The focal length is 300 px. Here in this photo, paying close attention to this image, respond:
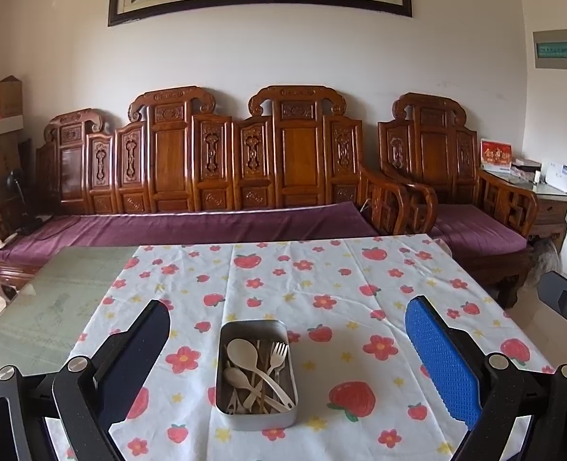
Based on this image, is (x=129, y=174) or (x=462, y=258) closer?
(x=462, y=258)

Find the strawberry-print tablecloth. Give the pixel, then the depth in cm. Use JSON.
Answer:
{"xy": [337, 276], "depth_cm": 76.6}

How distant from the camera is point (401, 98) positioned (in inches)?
57.36

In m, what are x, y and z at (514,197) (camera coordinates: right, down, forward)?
(1.237, -0.162, 1.220)

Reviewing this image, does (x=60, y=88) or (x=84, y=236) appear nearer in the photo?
(x=84, y=236)

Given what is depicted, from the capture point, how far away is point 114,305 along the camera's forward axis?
0.635 metres

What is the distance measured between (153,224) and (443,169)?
1.641m

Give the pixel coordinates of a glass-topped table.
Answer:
[50, 309]

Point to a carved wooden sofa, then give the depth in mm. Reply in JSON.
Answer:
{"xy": [241, 161], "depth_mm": 1508}

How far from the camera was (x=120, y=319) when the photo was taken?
1.945 feet

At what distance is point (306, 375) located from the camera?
18.83 inches

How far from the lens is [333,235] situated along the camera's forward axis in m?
1.227

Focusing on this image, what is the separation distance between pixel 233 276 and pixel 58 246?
1.006 meters

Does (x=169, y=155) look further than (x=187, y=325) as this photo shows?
Yes

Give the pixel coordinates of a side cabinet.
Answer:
(548, 199)

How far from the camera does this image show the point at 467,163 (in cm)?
154.1

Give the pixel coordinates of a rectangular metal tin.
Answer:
(255, 412)

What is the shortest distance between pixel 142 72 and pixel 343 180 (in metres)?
1.304

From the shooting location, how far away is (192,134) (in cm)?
146.6

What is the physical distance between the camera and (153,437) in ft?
1.125

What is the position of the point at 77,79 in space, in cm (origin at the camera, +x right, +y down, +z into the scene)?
(-129.3, -91.9, 132.5)

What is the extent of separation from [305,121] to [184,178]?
0.715 m
